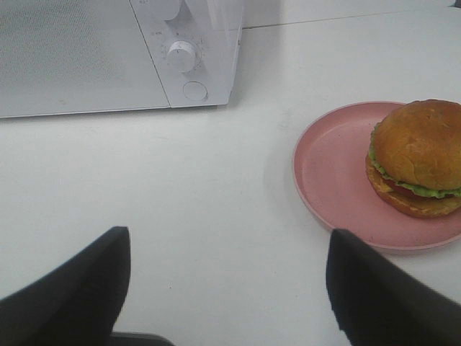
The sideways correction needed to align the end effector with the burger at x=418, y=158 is 18 centimeters to the right.
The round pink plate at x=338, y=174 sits 34 centimeters from the gripper's fingertips.
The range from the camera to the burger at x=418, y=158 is 34 centimeters.
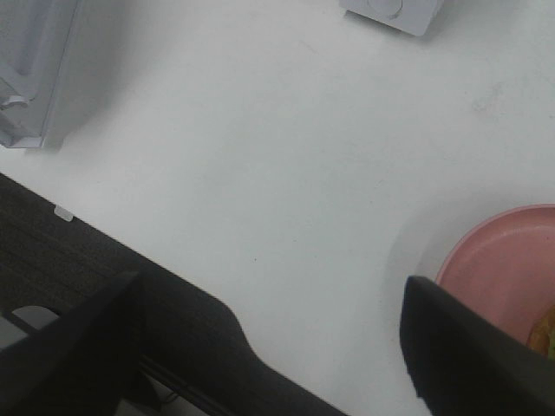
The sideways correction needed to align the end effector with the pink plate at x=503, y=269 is 19 centimeters to the right.
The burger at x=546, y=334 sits 28 centimeters from the gripper's fingertips.
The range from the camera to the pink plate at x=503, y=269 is 36 centimeters.
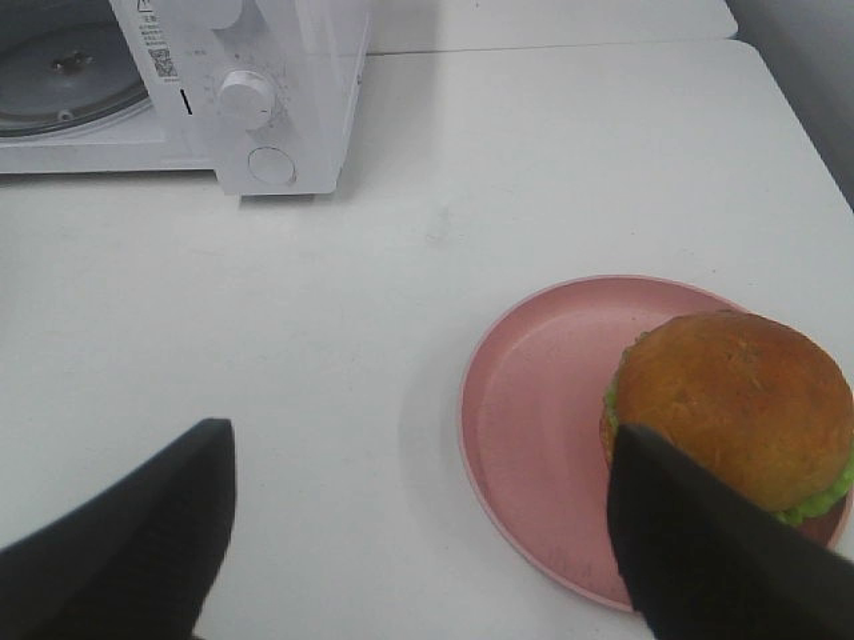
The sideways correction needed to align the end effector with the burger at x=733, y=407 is 13 centimeters to the right.
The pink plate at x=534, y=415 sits 28 centimeters from the gripper's fingertips.
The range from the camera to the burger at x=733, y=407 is 28 centimeters.
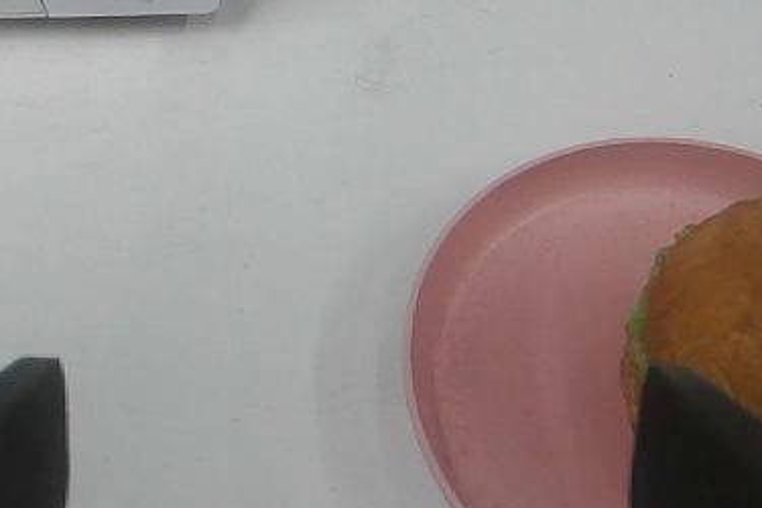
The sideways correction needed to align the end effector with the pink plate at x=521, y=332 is 7 centimeters to the right.
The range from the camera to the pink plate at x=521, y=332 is 40 centimeters.
